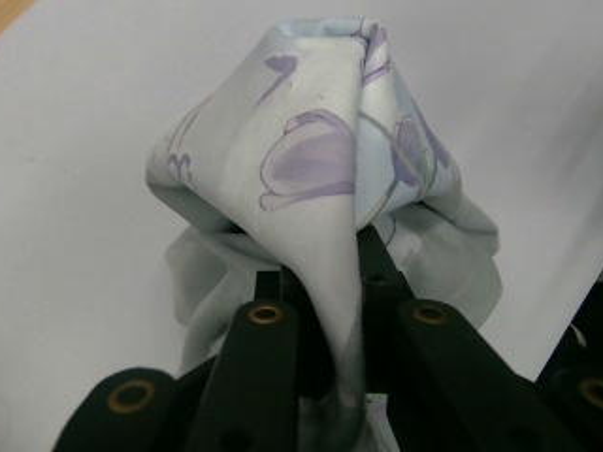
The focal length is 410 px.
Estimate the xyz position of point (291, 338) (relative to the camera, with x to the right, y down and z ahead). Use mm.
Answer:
(-2, 19, 68)

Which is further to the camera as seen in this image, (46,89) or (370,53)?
(46,89)

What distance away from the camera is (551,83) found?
1.141ft

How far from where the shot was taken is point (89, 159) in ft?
1.01

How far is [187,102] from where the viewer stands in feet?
1.05

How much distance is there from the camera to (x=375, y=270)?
0.09 m

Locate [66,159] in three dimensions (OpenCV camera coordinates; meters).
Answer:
(-0.181, -0.052, 0.306)

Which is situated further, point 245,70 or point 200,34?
point 200,34

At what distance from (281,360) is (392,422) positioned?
3.0cm

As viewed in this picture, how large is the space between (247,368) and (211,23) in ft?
1.12

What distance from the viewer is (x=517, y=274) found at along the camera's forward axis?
31.7cm

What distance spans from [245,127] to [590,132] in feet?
1.17

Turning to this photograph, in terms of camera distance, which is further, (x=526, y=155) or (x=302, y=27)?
(x=526, y=155)

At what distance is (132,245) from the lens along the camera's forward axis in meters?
0.30

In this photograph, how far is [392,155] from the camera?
0.317ft

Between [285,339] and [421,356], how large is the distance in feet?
0.07

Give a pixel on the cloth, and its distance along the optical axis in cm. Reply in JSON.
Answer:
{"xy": [326, 189], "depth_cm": 8.3}

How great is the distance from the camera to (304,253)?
0.272 feet
